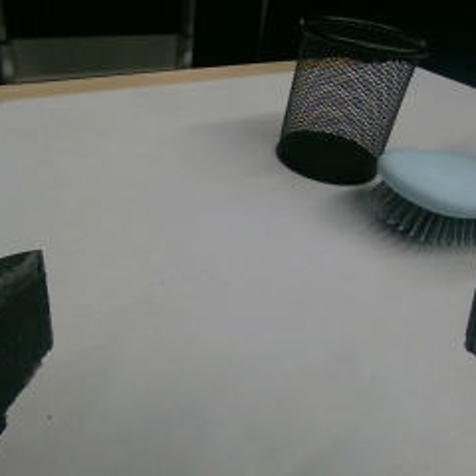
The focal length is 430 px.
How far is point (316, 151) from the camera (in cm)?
31.2
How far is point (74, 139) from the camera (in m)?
0.323
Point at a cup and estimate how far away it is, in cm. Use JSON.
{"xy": [361, 54], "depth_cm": 26.8}
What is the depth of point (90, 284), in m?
0.206
